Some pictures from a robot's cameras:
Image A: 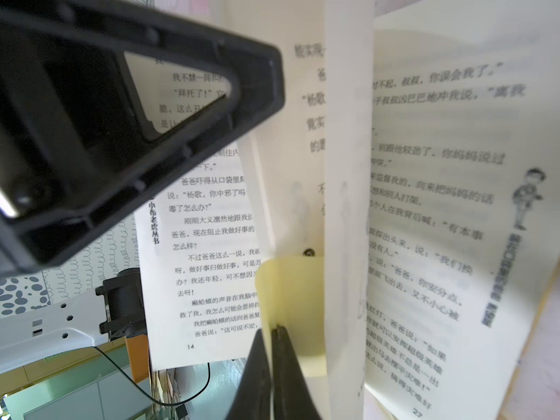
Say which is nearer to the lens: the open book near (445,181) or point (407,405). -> Pretty sure it's the open book near (445,181).
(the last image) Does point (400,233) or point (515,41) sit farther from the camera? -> The more distant is point (400,233).
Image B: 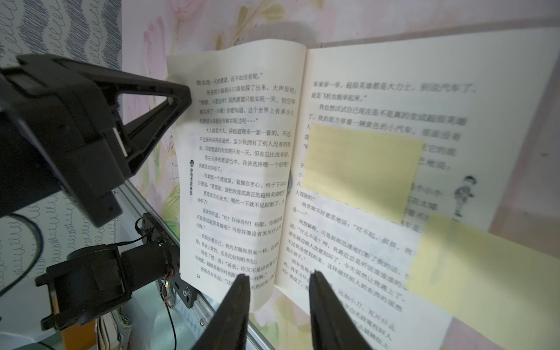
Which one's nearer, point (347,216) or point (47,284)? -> Point (347,216) is in front.
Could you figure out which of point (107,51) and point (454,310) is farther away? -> Point (107,51) is more distant.
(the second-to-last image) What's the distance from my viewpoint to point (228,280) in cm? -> I'd estimate 17.3 centimeters.
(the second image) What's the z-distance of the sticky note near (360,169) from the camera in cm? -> Somewhere near 13.7 centimeters.
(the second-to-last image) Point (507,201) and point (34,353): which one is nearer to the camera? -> Point (507,201), it seems.
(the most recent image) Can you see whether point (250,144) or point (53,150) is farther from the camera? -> I'd go with point (250,144).
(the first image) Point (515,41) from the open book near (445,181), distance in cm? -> My estimate is 5.1 centimeters.
